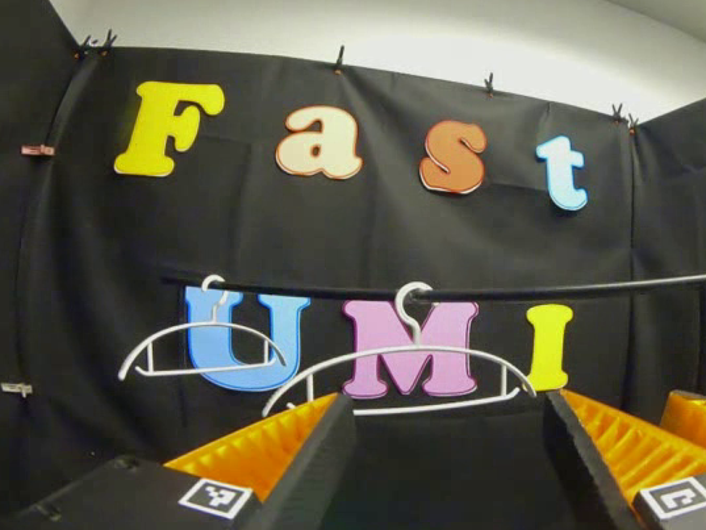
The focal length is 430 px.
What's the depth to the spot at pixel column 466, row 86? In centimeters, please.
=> 103.0
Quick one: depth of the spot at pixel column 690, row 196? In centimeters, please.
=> 77.1
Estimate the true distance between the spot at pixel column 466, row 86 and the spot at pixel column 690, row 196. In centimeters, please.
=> 70.1
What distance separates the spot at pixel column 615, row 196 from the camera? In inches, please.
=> 34.7
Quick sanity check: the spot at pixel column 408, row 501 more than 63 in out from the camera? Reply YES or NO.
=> NO
